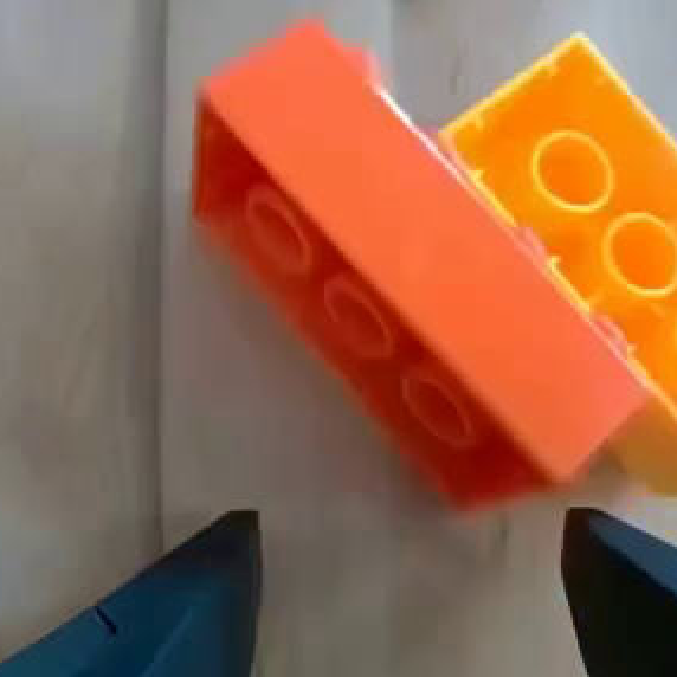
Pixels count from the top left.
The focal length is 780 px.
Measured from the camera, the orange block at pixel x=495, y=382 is 8.7 cm away.
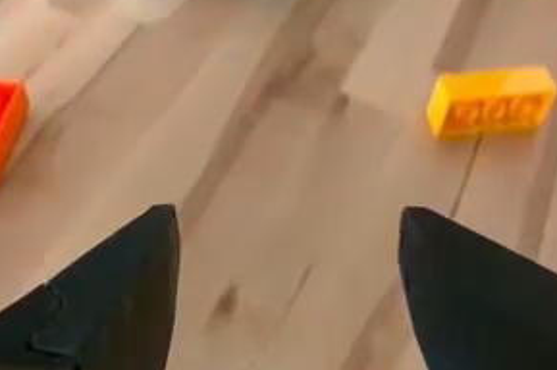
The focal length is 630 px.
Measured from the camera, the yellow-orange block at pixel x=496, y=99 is 34.6 cm away.
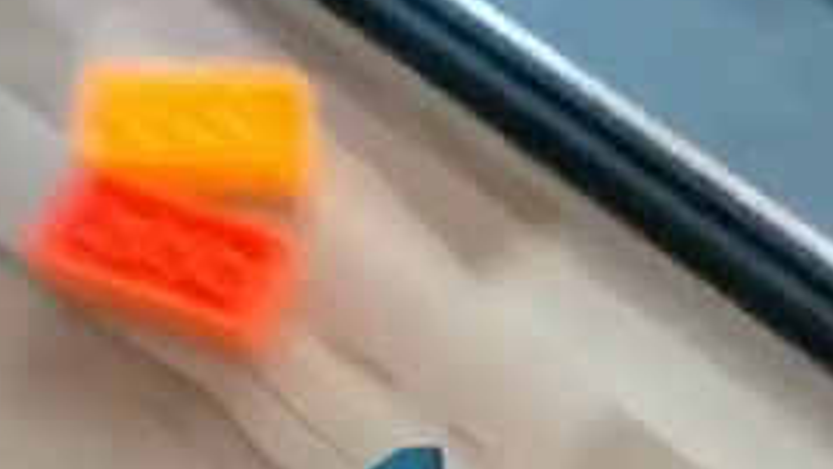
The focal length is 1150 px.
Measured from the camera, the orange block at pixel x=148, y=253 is 31.3 cm away.
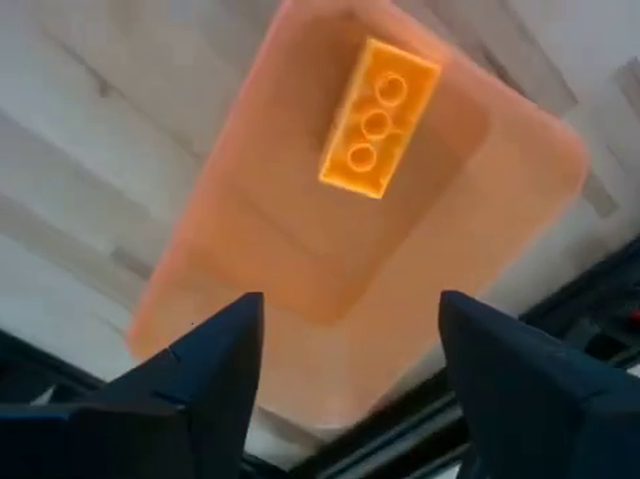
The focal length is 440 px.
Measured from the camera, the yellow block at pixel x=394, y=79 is 16.7 cm away.
